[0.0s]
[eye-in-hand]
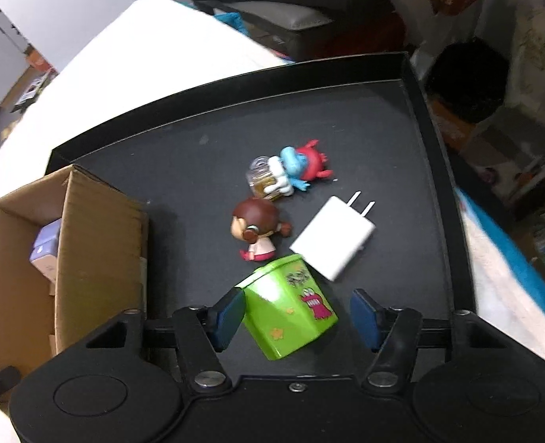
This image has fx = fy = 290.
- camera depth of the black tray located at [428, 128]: 186 millimeters
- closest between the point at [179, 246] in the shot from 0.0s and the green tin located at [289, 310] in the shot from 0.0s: the green tin located at [289, 310] in the shot from 0.0s
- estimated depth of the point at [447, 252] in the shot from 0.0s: 177 millimeters
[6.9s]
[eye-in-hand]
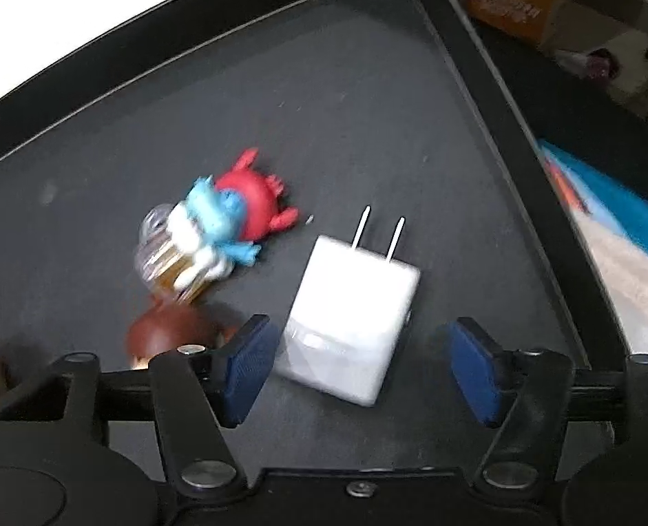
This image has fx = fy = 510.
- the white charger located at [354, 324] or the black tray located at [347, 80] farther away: the black tray
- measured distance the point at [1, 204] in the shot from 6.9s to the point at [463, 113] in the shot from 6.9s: 213 millimeters
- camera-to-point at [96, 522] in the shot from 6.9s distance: 49 millimeters
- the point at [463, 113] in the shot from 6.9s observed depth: 180 millimeters
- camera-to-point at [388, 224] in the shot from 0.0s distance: 194 millimeters
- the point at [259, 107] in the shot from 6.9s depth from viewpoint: 194 millimeters
